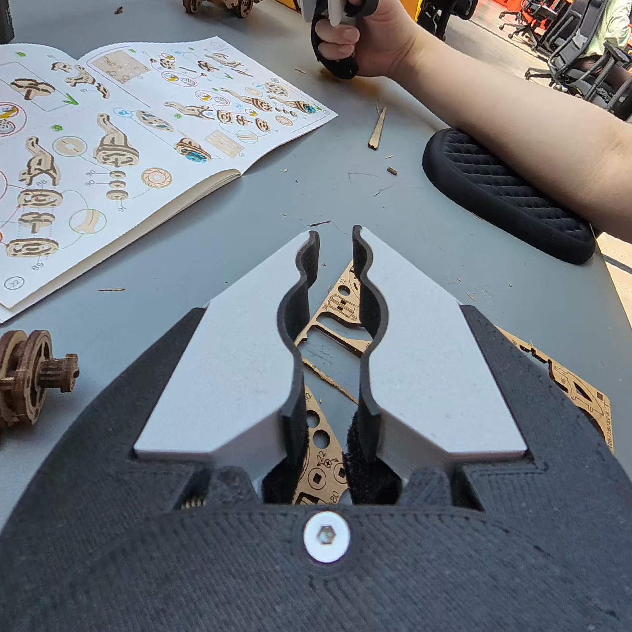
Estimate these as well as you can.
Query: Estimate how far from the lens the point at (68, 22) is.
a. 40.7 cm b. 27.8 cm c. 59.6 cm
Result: b
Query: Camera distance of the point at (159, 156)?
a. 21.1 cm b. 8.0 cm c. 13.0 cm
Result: a
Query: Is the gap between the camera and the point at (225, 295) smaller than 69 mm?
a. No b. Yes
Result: a
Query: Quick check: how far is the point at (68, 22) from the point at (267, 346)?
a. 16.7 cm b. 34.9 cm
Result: b
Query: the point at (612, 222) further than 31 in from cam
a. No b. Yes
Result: a
